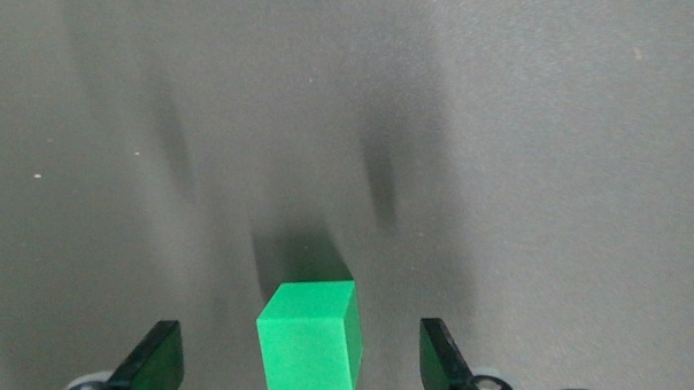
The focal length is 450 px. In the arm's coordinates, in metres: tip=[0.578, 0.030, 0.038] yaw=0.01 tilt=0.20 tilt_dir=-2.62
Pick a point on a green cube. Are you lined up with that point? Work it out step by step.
Green cube: at (309, 340)
Where the gripper would land: (306, 340)
Offset right in the image ~ 0.001 m
Offset up in the image ~ 0.000 m
Image right, in the arm's axes = (cos(yaw), sin(yaw)) = (cos(0.01), sin(0.01)) = (1.000, 0.010)
Image up, in the arm's axes = (-sin(yaw), cos(yaw)) = (-0.010, 1.000)
Move = offset right * image right + offset up * image up = 0.001 * (1.000, 0.010) + 0.000 * (-0.010, 1.000) = (0.001, 0.000) m
Goal = tip + move = (0.578, 0.030) + (0.001, 0.000) = (0.579, 0.030) m
Distance to move = sqrt(0.001**2 + 0.000**2) = 0.001 m
Lined up (within 0.02 m)? 0.001 < 0.02, so yes
